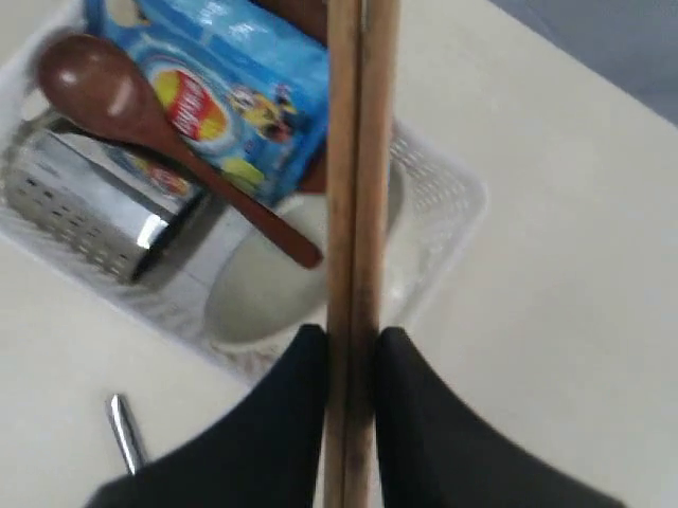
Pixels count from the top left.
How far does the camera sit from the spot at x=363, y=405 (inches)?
roughly 4.6 in
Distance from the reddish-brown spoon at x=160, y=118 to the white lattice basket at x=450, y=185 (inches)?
roughly 7.3 in
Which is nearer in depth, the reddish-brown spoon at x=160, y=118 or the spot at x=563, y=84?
the reddish-brown spoon at x=160, y=118
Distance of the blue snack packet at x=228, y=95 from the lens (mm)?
roughly 233 mm
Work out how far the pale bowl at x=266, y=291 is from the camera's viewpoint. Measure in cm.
roughly 31.3 cm
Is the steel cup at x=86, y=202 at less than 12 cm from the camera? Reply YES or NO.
NO
